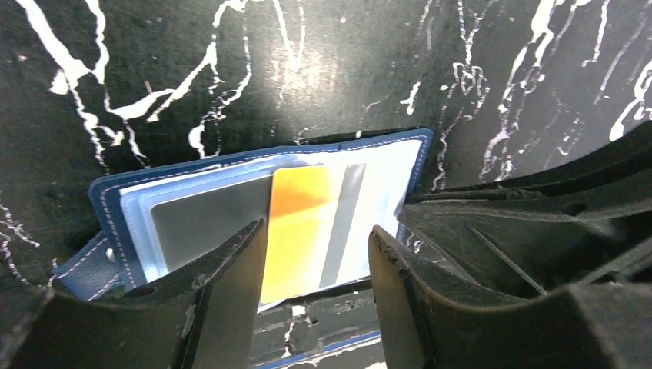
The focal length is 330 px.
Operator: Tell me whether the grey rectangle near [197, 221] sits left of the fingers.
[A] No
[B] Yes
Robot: B
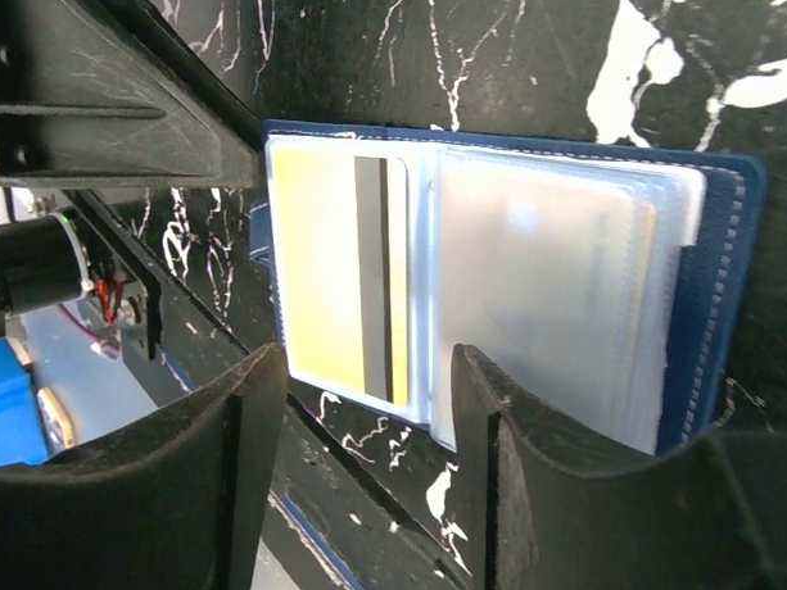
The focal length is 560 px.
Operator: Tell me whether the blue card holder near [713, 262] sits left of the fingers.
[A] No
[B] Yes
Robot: A
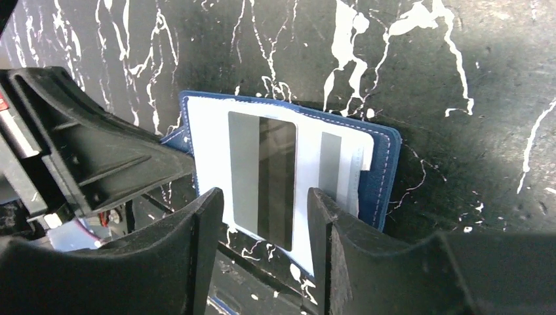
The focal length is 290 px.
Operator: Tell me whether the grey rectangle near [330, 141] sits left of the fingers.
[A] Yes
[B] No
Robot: B
